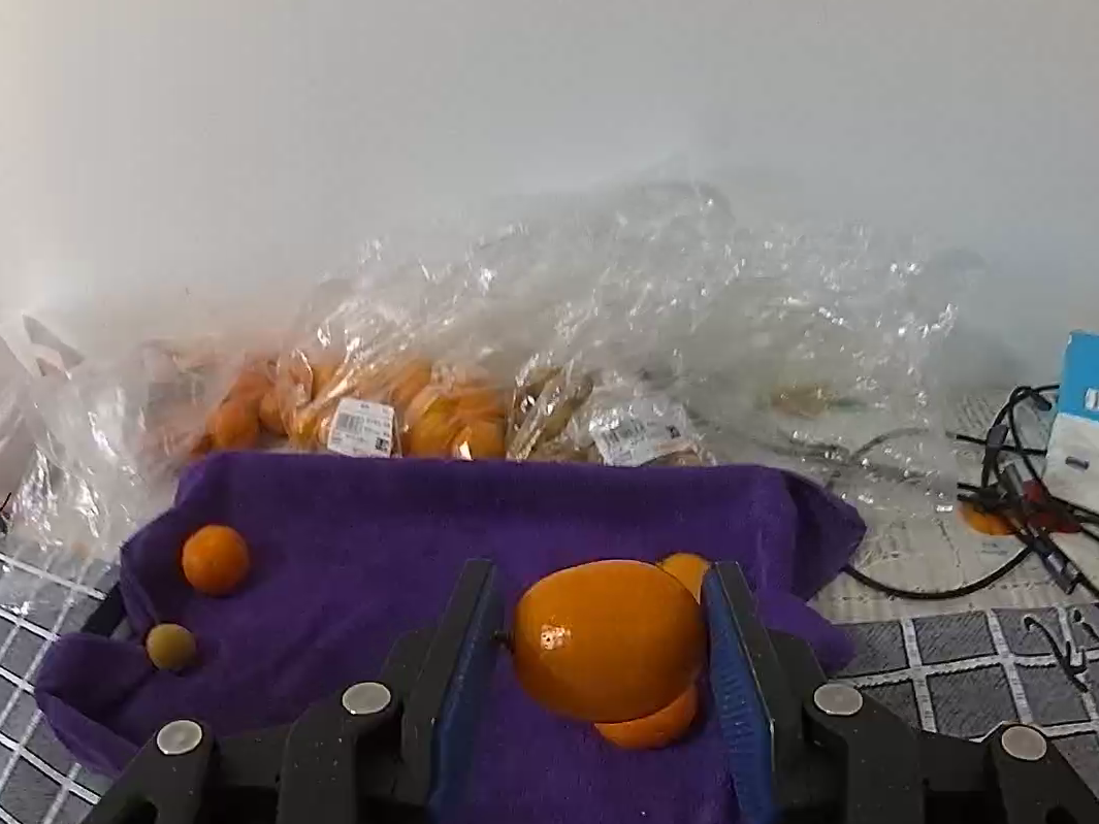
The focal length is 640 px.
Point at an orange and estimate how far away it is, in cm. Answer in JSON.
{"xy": [606, 639], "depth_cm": 10.0}
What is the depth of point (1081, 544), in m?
0.272
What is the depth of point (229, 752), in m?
0.065
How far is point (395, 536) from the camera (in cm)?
32.9
